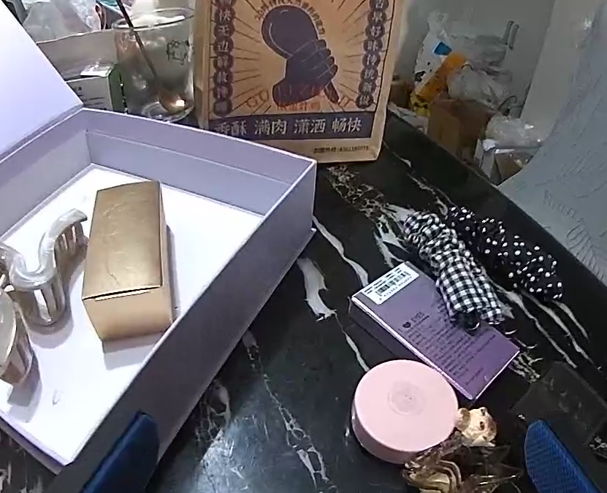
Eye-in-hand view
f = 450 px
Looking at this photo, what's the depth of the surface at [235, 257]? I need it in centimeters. 21.2 cm
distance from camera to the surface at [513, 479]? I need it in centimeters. 18.2 cm
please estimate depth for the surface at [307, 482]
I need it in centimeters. 18.4 cm
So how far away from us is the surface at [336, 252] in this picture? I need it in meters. 0.302 m
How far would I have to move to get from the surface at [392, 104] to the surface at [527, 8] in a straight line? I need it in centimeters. 85.5 cm
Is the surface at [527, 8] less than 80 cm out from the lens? No
